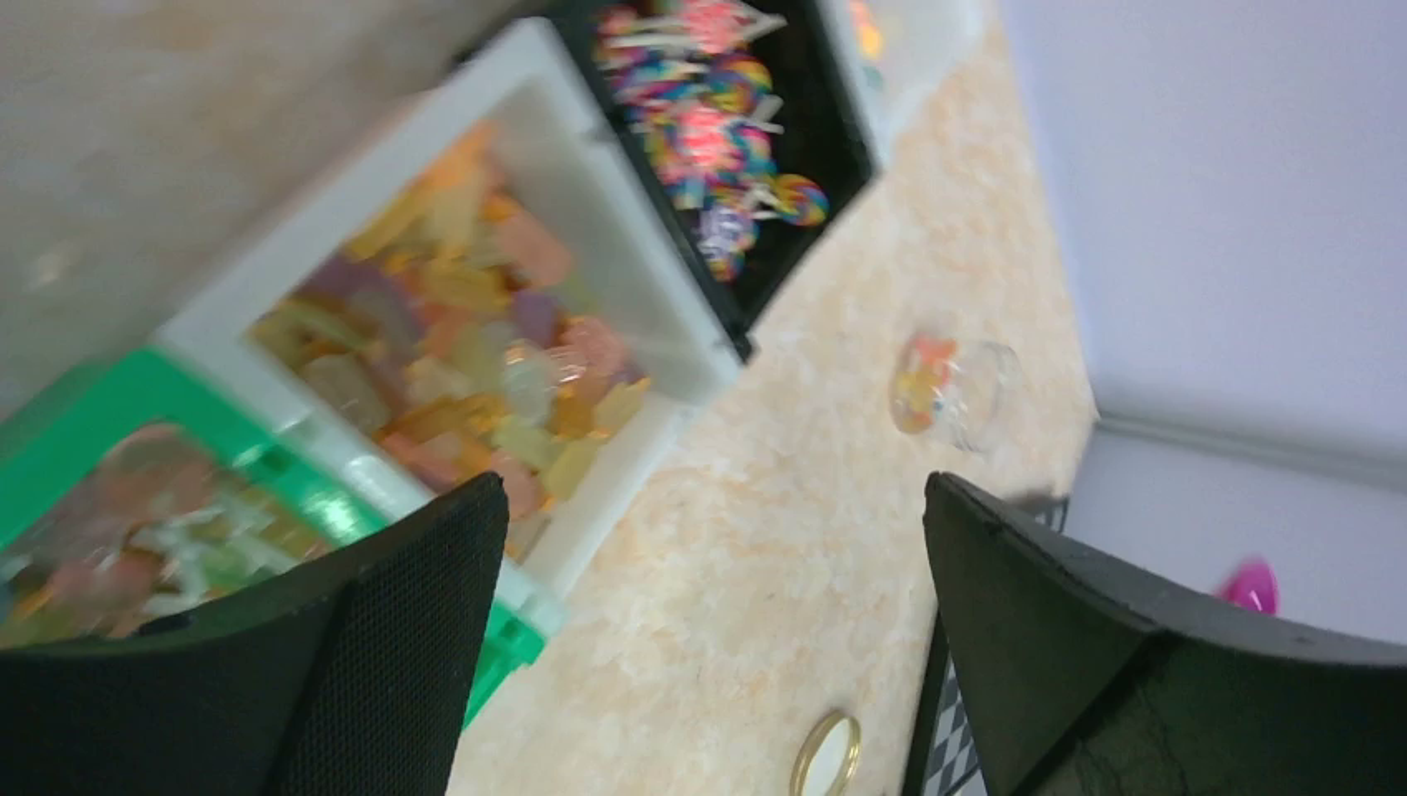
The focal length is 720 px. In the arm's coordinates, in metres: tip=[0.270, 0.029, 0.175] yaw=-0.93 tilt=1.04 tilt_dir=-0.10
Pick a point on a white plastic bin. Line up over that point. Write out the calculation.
White plastic bin: at (520, 90)
Where the gripper would land: (412, 408)
Error right in the image ≈ 0.016 m
Error up in the image ≈ 0.094 m
Image right, in the arm's axes = (cos(yaw), sin(yaw)) = (cos(-0.93), sin(-0.93)) = (0.598, -0.802)
Image up, in the arm's axes = (-sin(yaw), cos(yaw)) = (0.802, 0.598)
Move = error right × image right + error up × image up = 0.016 × (0.598, -0.802) + 0.094 × (0.802, 0.598) = (0.085, 0.043) m
Goal = tip + move = (0.270, 0.029) + (0.085, 0.043) = (0.355, 0.072) m
Length of the move = √(0.085² + 0.043²) = 0.095 m
Lined up to begin with (within 0.02 m)? 0.095 ≥ 0.02, so no
